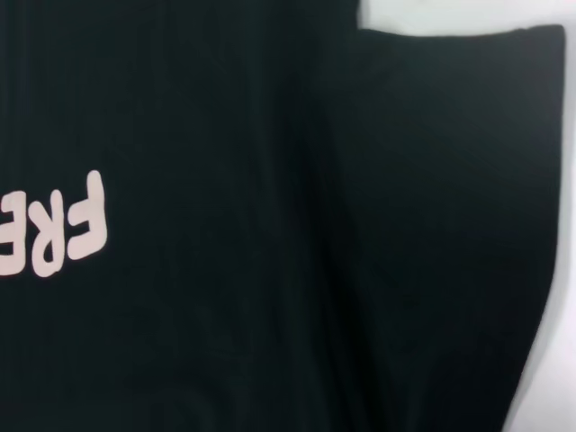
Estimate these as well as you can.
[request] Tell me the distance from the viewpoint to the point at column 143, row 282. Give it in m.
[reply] 0.280 m
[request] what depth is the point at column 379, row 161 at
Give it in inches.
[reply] 8.5 in
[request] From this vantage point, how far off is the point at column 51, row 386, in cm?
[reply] 30.9 cm
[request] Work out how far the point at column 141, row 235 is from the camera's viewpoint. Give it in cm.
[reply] 28.6 cm
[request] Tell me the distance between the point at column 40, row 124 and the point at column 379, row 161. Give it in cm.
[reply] 24.2 cm
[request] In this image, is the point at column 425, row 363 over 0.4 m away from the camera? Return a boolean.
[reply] False
